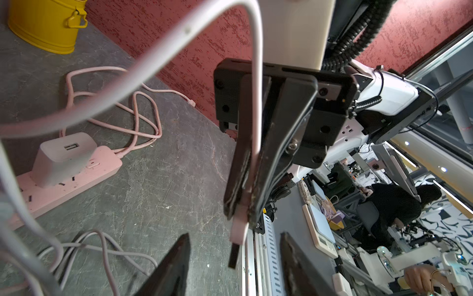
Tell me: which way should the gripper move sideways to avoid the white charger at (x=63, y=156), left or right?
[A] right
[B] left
[A]
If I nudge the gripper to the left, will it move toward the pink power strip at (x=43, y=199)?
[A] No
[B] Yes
[B]
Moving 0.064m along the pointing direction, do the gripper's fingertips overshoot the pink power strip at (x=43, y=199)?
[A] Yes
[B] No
[B]
